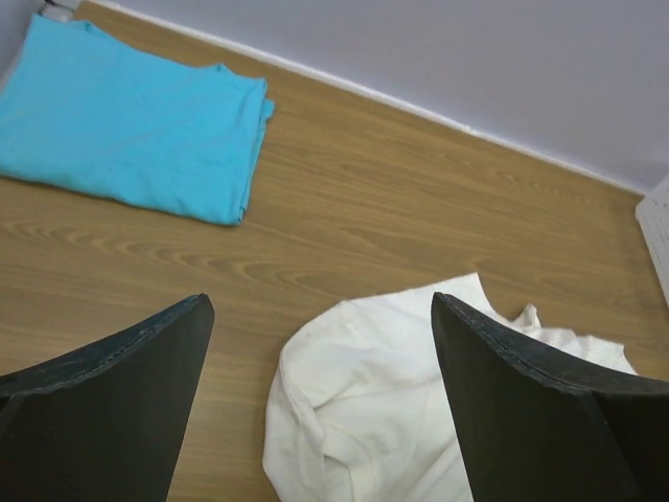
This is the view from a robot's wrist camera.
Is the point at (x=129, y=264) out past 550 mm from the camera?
no

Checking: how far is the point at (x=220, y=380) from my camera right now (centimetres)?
Looks like 37.2 cm.

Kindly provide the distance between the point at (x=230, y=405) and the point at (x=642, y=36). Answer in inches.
About 25.9 in, straight-line.

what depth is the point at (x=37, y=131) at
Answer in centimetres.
Maybe 38.9 cm.

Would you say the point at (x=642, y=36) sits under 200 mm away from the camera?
no

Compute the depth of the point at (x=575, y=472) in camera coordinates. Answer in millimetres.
Somewhere near 65 mm.

